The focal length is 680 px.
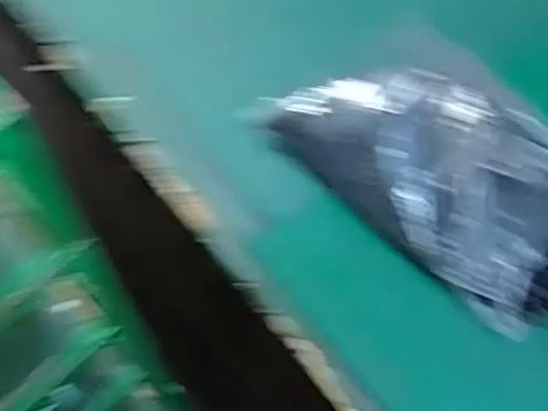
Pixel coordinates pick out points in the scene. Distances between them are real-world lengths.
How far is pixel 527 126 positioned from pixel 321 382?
27.3 centimetres

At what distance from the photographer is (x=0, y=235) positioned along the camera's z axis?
0.510m

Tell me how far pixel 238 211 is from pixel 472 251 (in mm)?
235

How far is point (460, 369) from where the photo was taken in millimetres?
560

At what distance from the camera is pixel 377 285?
0.605 metres

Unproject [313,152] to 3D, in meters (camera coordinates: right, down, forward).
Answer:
(0.037, -0.050, 0.636)

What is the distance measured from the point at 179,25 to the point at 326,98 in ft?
4.009

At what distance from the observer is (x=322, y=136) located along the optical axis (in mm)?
628

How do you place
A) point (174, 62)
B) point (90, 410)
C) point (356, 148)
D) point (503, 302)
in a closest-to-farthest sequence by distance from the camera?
1. point (503, 302)
2. point (356, 148)
3. point (90, 410)
4. point (174, 62)

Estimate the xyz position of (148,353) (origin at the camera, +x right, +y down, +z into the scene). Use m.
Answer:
(-0.164, 0.194, 0.895)

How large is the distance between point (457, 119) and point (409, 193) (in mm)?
75

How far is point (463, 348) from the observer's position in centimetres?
56.1

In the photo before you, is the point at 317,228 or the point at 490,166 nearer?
the point at 490,166

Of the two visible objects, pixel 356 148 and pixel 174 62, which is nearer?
pixel 356 148

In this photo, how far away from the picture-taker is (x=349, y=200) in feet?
2.036

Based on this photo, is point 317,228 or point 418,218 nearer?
point 418,218

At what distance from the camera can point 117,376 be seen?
731mm

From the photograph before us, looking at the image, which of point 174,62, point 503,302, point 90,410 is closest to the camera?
point 503,302

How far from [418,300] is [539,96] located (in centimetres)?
79.1

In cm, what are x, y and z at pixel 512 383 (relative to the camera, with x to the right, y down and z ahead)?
(19.8, 14.8, 54.9)

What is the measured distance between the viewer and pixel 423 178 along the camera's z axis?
570 mm

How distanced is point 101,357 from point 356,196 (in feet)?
1.057

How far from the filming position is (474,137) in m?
0.559
